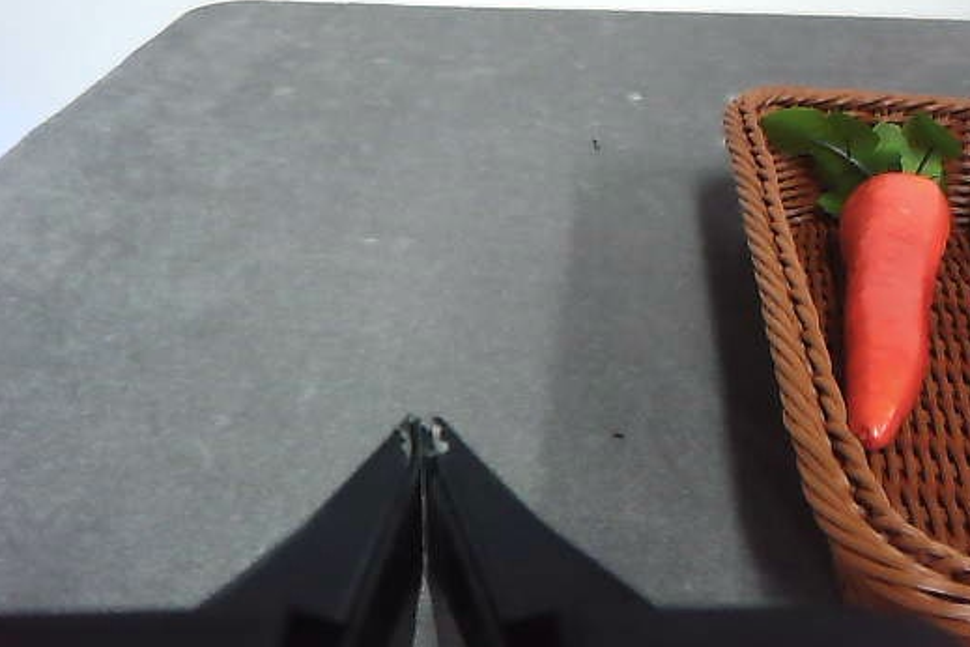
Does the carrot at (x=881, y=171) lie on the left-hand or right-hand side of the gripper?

Right

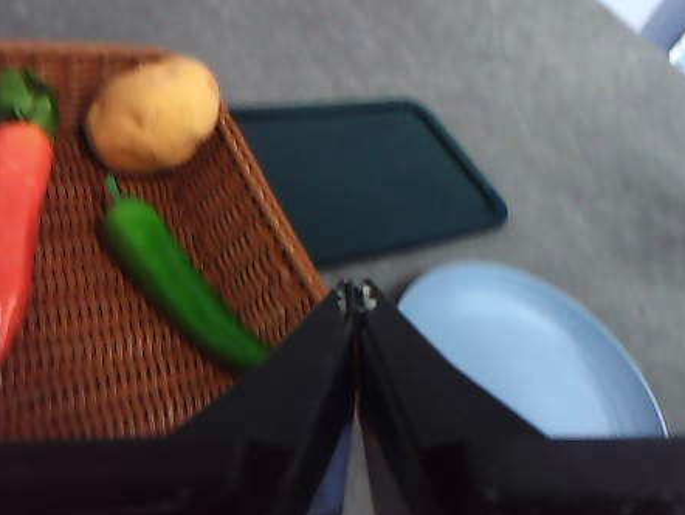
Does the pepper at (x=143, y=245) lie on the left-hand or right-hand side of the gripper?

Left

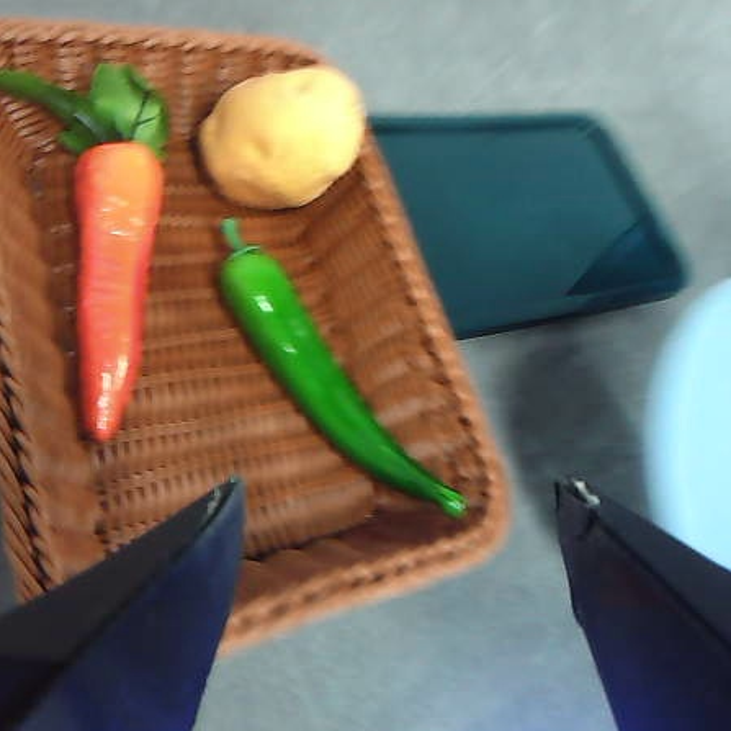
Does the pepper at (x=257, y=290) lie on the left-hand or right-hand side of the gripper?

Left

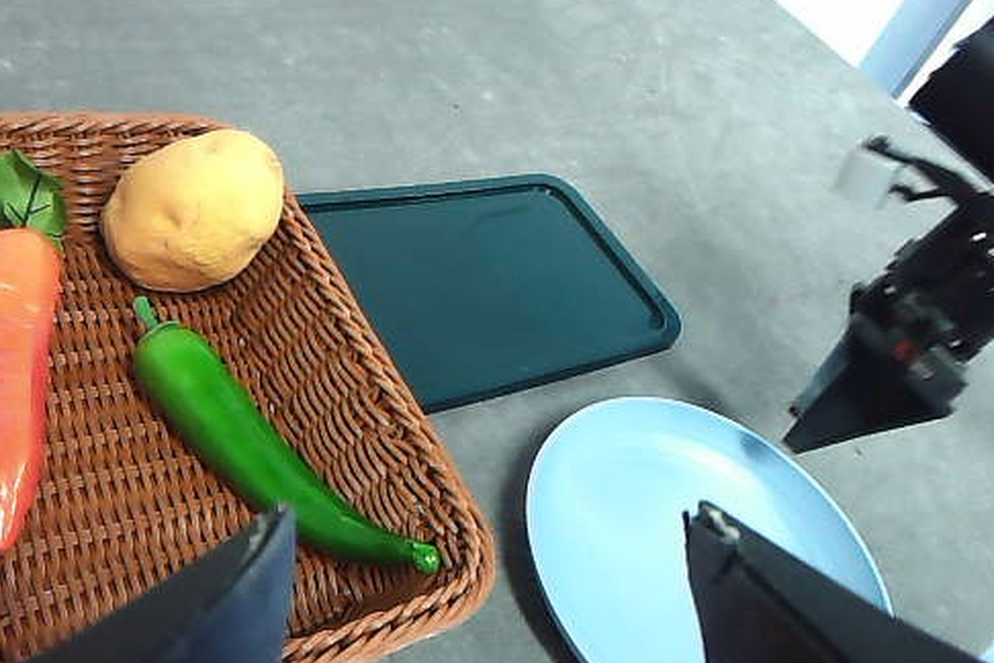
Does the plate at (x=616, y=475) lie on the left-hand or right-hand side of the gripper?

Right

